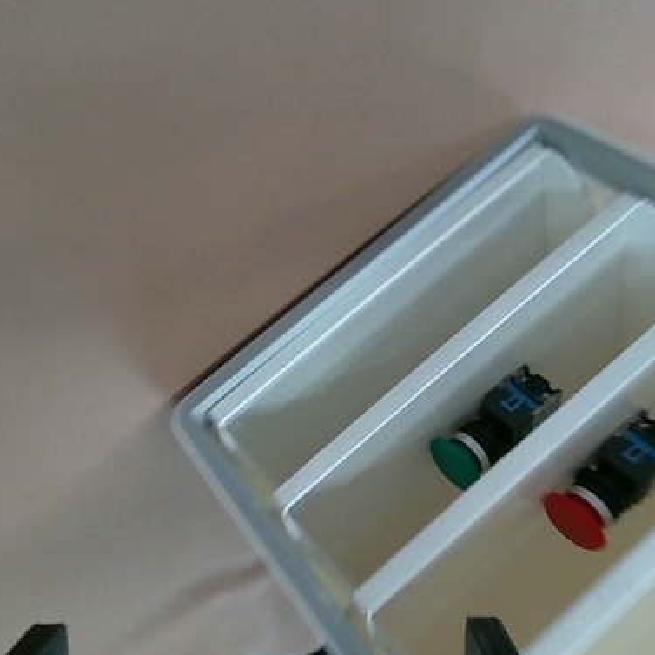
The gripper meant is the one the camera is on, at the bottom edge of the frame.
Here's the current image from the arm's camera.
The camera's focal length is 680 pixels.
Q: Approach-axis distance from fingertips to the red-capped button, please.
A: 7.7 in
Q: I need to line up with the red-capped button. How far sideways?
A: 5.9 in right
